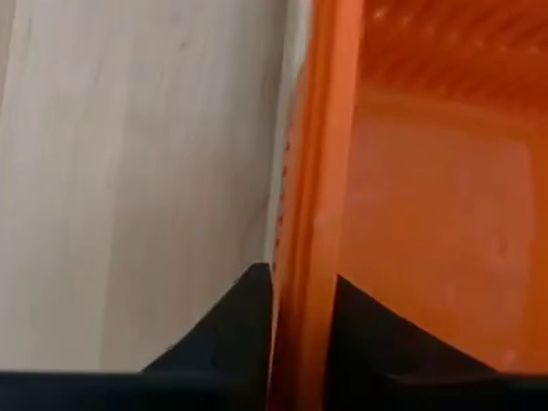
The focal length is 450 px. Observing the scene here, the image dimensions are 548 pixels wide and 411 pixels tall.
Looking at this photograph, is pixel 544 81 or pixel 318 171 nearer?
pixel 318 171

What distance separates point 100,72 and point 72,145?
0.031 m

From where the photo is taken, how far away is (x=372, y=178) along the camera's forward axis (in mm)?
144

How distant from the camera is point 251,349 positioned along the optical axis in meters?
0.064

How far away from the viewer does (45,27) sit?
0.545ft

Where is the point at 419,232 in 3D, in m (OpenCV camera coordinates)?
(0.047, 0.009, 0.149)

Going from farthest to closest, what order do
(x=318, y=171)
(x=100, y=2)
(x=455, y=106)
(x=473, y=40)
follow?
(x=100, y=2)
(x=455, y=106)
(x=473, y=40)
(x=318, y=171)

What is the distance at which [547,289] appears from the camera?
0.165 m

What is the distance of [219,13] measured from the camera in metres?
0.187

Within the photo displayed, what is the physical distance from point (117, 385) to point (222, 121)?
0.160m

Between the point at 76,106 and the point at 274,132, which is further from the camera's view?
the point at 274,132

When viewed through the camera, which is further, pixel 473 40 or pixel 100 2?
pixel 100 2

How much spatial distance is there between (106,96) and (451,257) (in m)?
0.140

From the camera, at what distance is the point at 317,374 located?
0.077 m

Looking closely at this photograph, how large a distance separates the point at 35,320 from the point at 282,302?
0.401 ft

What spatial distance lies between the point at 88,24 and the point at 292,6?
86 mm

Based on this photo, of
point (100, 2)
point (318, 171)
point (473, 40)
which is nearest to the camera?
point (318, 171)

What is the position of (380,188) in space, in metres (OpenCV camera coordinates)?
(0.033, -0.006, 0.145)

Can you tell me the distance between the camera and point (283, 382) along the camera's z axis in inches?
3.08

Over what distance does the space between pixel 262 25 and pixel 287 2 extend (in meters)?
0.016

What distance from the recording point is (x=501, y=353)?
0.160m

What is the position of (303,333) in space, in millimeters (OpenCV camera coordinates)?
(5, 22, 78)

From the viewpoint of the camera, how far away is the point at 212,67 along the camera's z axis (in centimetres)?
18.5
